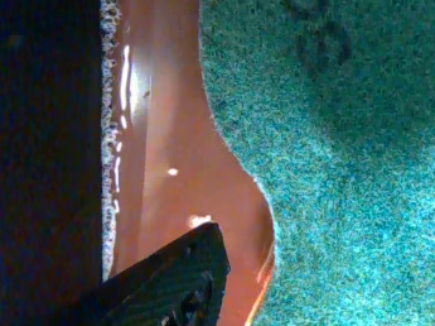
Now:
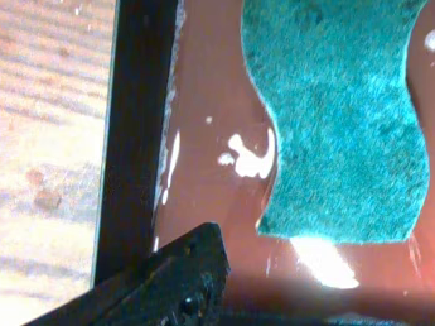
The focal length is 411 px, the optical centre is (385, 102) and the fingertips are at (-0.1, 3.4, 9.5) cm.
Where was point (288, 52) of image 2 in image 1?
[285, 107]
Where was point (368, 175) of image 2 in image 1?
[416, 289]
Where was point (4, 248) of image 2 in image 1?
out of view
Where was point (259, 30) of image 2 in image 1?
[231, 66]
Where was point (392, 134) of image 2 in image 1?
out of view
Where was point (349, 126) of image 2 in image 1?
[390, 226]
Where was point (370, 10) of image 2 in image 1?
out of view
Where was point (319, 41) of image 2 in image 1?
[344, 93]
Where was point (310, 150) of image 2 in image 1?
[325, 256]
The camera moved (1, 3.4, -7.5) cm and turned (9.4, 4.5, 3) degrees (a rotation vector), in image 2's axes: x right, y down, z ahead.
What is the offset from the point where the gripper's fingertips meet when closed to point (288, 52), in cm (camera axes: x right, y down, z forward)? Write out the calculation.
In image 1: (285, 107)
Lens distortion: small
With the camera's turn undone = (285, 107) rotated by (-9.4, -4.5, -3) degrees = (250, 182)
Parallax in y = 182 - 52 = 130 px
Pixels from centre = 182 - 102 = 80 px
Depth = (focal length * move down - pixels from centre * move ahead) / parallax = (411 * 3.4 - 80 * (-7.5)) / 130 = (1397.4 - (-600)) / 130 = 1997.4 / 130 = 15.4 cm
Right of the camera = (x - centre x) * depth / focal length = (288 - 385) * 15.4 / 411 = -3.6 cm
Down from the camera = (y - centre y) * depth / focal length = (52 - 102) * 15.4 / 411 = -1.9 cm
Offset = (right, down, depth) - fingertips = (-3.6, -1.9, 15.4) - (-0.1, 3.4, 9.5) = (-3.5, -5.3, 5.9) cm
Between the fingers? no
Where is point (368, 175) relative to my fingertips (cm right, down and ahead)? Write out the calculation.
In image 1: (416, 289)
Lens distortion: small
With the camera's turn undone = (416, 289) rotated by (-9.4, -4.5, -3) degrees = (398, 376)
Parallax in y = 376 - 175 = 201 px
Pixels from centre = 376 - 102 = 274 px
Depth = (focal length * move down - pixels from centre * move ahead) / parallax = (411 * 3.4 - 274 * (-7.5)) / 201 = (1397.4 - (-2055)) / 201 = 3452.4 / 201 = 17.2 cm
Right of the camera = (x - centre x) * depth / focal length = (368 - 385) * 17.2 / 411 = -0.7 cm
Down from the camera = (y - centre y) * depth / focal length = (175 - 102) * 17.2 / 411 = 3.1 cm
Offset = (right, down, depth) - fingertips = (-0.7, 3.1, 17.2) - (-0.1, 3.4, 9.5) = (-0.6, -0.3, 7.7) cm
Between the fingers? no
